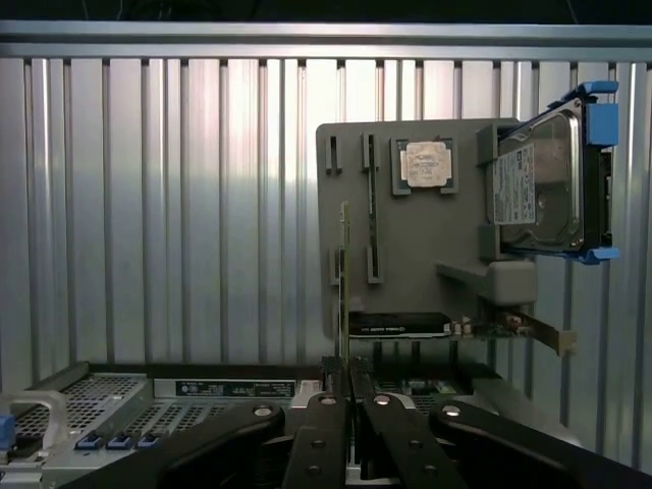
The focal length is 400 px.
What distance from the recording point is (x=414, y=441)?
8.6cm

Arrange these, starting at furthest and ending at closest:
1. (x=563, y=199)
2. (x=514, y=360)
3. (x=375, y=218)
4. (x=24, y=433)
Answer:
(x=514, y=360)
(x=375, y=218)
(x=24, y=433)
(x=563, y=199)

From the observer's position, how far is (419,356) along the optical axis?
1.362 ft

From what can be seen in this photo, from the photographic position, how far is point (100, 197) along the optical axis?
409mm

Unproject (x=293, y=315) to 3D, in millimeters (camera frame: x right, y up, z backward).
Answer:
(-32, -67, -411)

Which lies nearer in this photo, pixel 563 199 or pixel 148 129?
pixel 563 199

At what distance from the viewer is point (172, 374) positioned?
0.396 metres

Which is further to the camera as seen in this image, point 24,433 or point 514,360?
point 514,360

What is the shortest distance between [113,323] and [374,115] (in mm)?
342

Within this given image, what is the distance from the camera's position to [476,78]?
40.5cm

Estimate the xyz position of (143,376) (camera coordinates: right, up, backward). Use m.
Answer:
(-0.182, -0.127, -0.400)

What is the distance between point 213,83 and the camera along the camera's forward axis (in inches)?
15.98

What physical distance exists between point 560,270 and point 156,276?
16.49 inches

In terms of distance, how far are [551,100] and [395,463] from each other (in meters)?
0.440

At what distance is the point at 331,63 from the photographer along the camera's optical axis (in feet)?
1.330

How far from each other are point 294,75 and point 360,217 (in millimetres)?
159

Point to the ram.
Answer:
[345,284]

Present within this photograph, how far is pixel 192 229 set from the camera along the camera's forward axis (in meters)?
0.410
